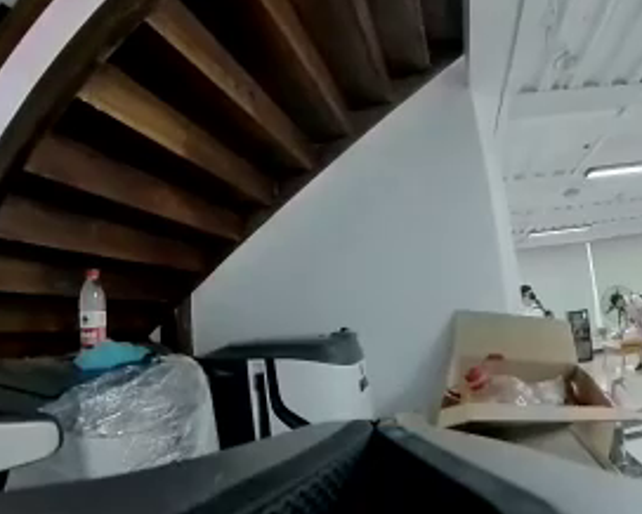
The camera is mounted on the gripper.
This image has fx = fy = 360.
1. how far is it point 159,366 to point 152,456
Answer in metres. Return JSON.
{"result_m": 0.19}
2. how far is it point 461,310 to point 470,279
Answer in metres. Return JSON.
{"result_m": 0.16}
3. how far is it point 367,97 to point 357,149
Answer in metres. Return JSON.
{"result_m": 0.28}
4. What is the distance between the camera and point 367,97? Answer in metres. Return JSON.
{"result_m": 1.71}
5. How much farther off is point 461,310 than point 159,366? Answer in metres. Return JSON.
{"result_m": 0.86}
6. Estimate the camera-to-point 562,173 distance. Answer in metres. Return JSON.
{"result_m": 3.34}
